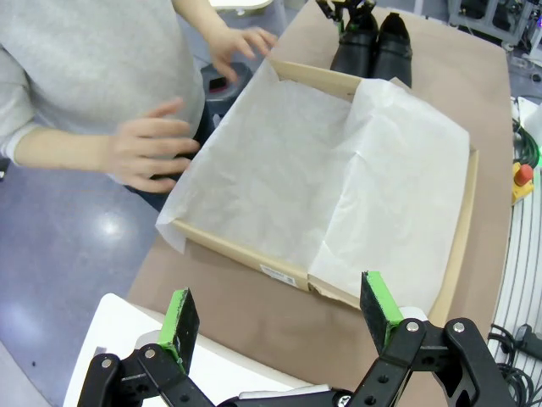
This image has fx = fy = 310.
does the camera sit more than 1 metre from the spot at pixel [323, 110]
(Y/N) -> N.
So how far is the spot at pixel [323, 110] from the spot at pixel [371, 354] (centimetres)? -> 42.6 centimetres.
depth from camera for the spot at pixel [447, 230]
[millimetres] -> 424 millimetres.
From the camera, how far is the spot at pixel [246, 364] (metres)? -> 0.372 metres.
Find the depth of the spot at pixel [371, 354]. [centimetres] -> 40.7 centimetres.
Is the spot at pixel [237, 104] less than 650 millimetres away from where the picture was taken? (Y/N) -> Y.
